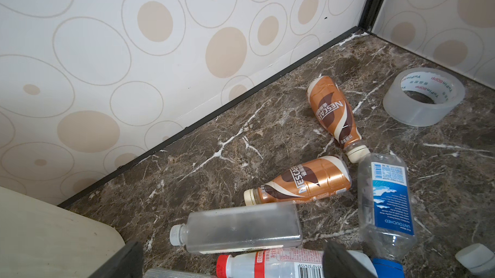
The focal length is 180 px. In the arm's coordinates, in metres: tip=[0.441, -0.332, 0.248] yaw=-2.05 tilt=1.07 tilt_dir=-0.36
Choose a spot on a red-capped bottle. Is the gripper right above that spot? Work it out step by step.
Red-capped bottle: at (279, 272)
Going straight down, the gripper lands at: (260, 269)
Gap right in the picture ≈ 0.024 m
Gap up in the picture ≈ -0.005 m
Picture right, in the arm's axes = (cos(yaw), sin(yaw)) = (cos(-2.05), sin(-2.05)) = (-0.461, -0.887)
Picture up, in the arm's axes = (-sin(yaw), cos(yaw)) = (0.887, -0.461)
Move = gap right · picture right + gap up · picture up = 0.024 · (-0.461, -0.887) + (-0.005) · (0.887, -0.461) = (-0.015, -0.019) m
New position = tip + move = (0.441, -0.332) + (-0.015, -0.019) = (0.426, -0.351) m
Distance to move = √((-0.015)² + (-0.019)²) = 0.024 m
Lined up (within 0.02 m)? 0.024 ≥ 0.02, so no
